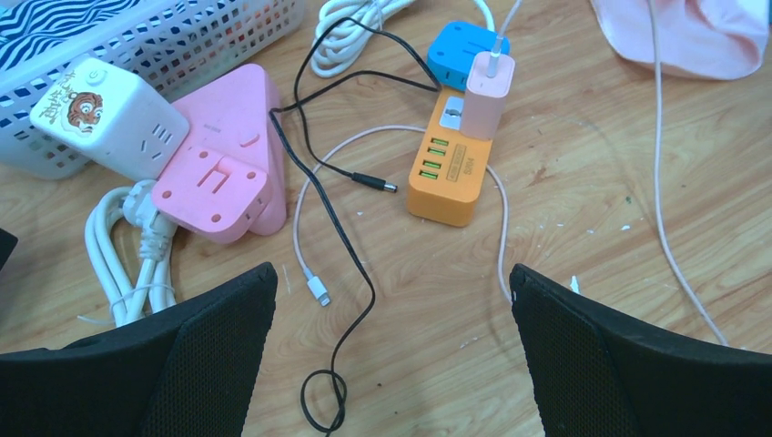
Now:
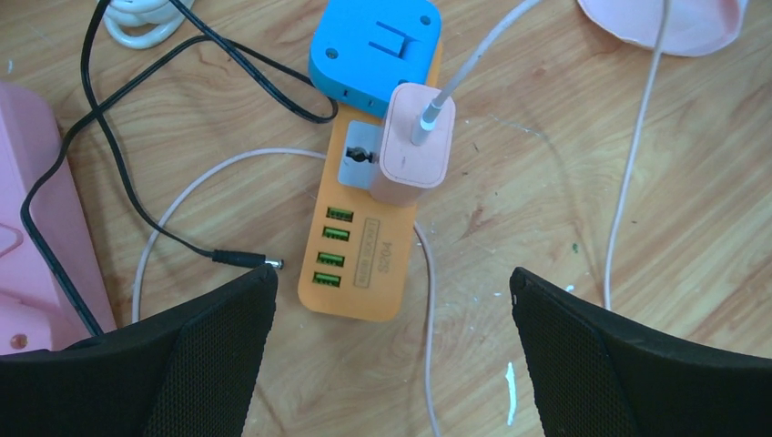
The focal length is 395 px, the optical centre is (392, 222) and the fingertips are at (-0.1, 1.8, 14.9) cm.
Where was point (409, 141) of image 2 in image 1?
[485, 75]
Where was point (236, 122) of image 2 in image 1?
[375, 113]
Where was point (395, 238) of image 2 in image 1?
[476, 157]
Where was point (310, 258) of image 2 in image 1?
[418, 162]
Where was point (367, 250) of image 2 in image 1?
[456, 161]
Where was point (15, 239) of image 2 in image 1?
[255, 137]
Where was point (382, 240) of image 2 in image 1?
[467, 156]
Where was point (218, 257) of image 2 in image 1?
[356, 177]
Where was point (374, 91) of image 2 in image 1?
[465, 70]
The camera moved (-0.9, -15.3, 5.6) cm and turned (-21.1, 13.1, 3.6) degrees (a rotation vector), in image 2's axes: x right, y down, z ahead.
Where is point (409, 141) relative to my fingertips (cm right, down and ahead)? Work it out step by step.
Same point in image 1: (485, 75)
Lens distortion: small
Without the rotation = (485, 75) rotated by (21.1, -13.1, -3.6) degrees = (387, -124)
Disparity in y = -124 − 141 = -265 px
Pixels from centre = -124 − 222 = -346 px
Depth = (focal length × move down − pixels from centre × move ahead) ÷ disparity = (395 × (-15.3) − (-346) × 5.6) ÷ (-265) = (-6043.5 − (-1937.6)) ÷ (-265) = -4105.9 ÷ (-265) = 15.5 cm
Right of the camera = (x − centre x) × depth ÷ focal length = (409 − 392) × 15.5 ÷ 395 = 0.7 cm
Down from the camera = (y − centre y) × depth ÷ focal length = (141 − 222) × 15.5 ÷ 395 = -3.2 cm
From the fingertips = (right, down, depth) − fingertips = (0.7, -3.2, 15.5) − (-0.1, 1.8, 14.9) = (0.8, -5.0, 0.6) cm
If I closed now, would that point be between the fingertips? no
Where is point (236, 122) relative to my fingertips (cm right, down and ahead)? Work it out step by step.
Same point in image 1: (375, 113)
Lens distortion: small
Without the rotation = (375, 113) rotated by (21.1, -13.1, -3.6) degrees = (253, -76)
Disparity in y = -76 − 122 = -198 px
Pixels from centre = -76 − 222 = -298 px
Depth = (focal length × move down − pixels from centre × move ahead) ÷ disparity = (395 × (-15.3) − (-298) × 5.6) ÷ (-198) = (-6043.5 − (-1668.8)) ÷ (-198) = -4374.7 ÷ (-198) = 22.1 cm
Right of the camera = (x − centre x) × depth ÷ focal length = (236 − 392) × 22.1 ÷ 395 = -8.7 cm
Down from the camera = (y − centre y) × depth ÷ focal length = (122 − 222) × 22.1 ÷ 395 = -5.6 cm
From the fingertips = (right, down, depth) − fingertips = (-8.7, -5.6, 22.1) − (-0.1, 1.8, 14.9) = (-8.6, -7.4, 7.2) cm
If I closed now, would that point be between the fingertips? no
